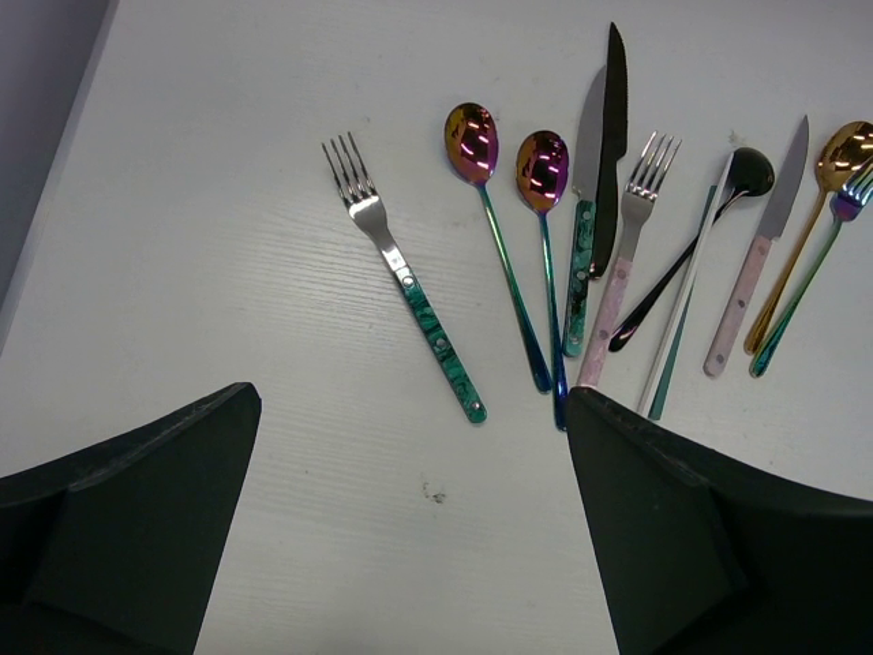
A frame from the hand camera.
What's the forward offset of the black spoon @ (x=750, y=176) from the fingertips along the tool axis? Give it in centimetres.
Around 26.1 centimetres
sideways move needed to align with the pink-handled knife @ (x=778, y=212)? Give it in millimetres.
Right by 269 millimetres
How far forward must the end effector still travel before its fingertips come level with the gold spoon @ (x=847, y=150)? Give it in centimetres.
Around 28.1 centimetres
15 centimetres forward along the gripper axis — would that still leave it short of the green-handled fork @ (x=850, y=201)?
Yes
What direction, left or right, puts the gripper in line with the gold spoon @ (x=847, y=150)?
Right
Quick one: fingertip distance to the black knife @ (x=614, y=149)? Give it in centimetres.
Around 32.2 centimetres
